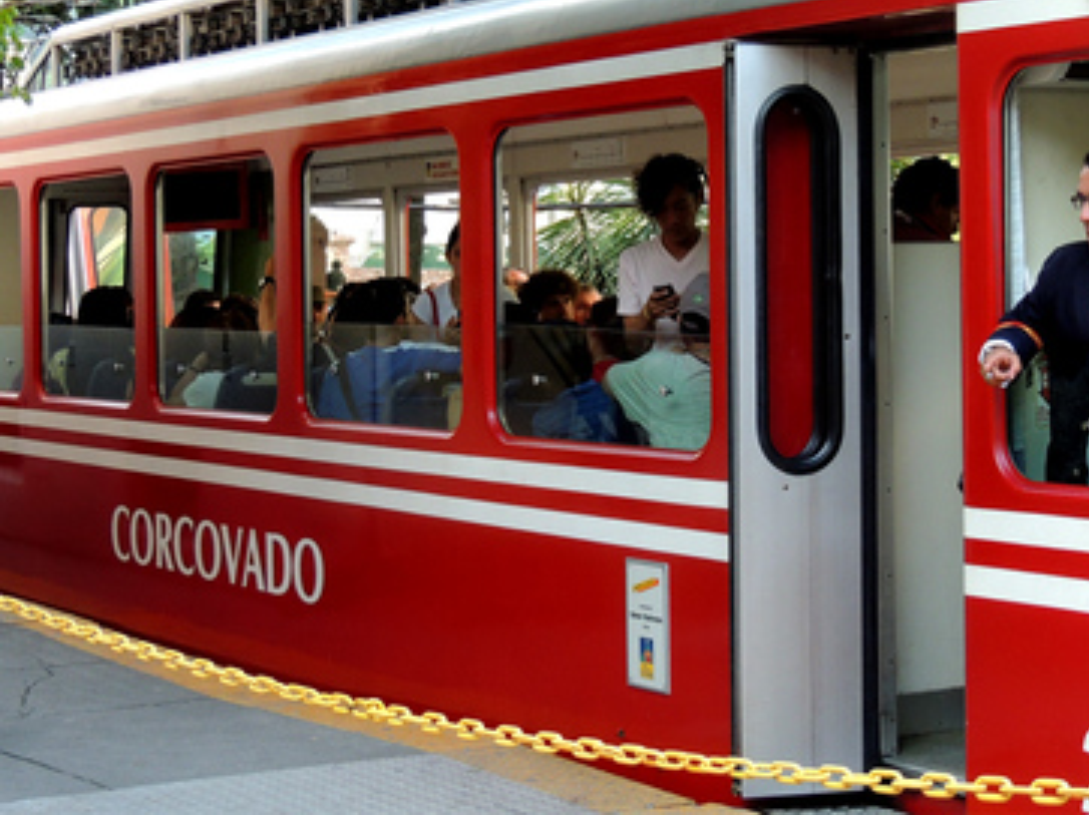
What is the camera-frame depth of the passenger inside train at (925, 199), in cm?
543.4
